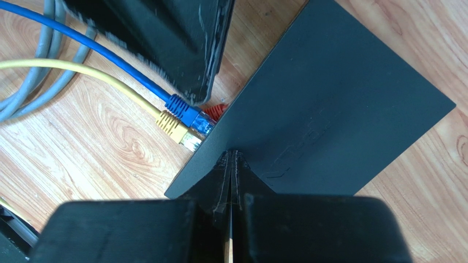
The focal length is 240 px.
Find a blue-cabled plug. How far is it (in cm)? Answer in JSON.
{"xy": [194, 118], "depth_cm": 15.5}
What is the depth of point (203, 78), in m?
0.11
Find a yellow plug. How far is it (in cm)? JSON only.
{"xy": [184, 136], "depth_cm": 15.8}
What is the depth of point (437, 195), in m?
0.17
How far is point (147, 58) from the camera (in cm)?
10.4
